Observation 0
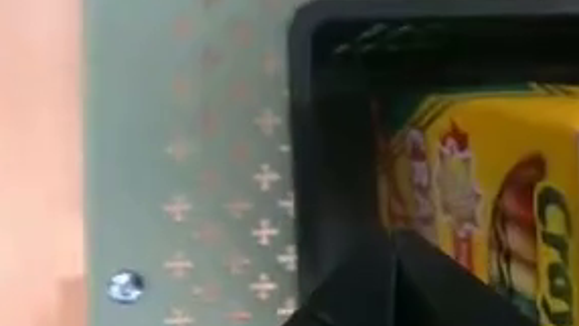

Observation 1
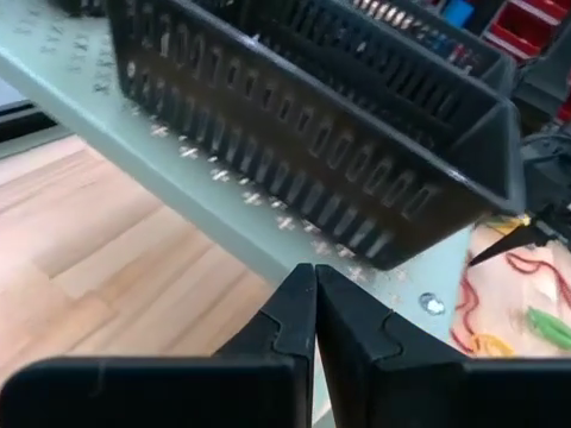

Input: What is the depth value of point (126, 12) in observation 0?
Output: It's roughly 6.6 inches from the lens.
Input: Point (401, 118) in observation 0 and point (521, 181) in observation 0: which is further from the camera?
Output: I think point (401, 118) in observation 0.
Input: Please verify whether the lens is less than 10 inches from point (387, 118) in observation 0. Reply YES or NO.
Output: YES
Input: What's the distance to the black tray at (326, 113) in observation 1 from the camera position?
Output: It's 4.6 inches away.
